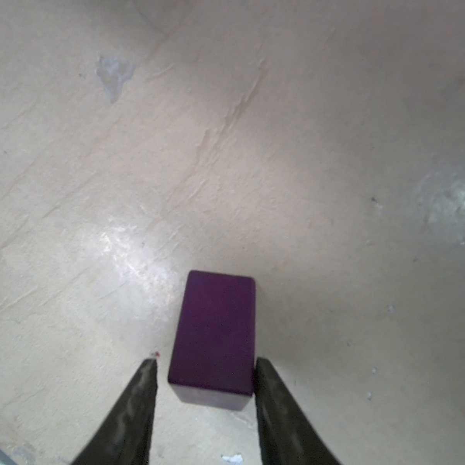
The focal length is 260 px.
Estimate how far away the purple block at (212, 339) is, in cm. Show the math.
Physical size: about 2.8 cm
Edges: (176, 335), (253, 345)
Size in pixels = sqrt((253 - 176)^2 + (345 - 335)^2) = 78 px
Distance = focal length * physical size / size in pixels = 260 * 2.8 / 78 = 9.3 cm
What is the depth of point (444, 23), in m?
0.10
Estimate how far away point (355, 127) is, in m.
0.10
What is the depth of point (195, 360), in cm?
9.1
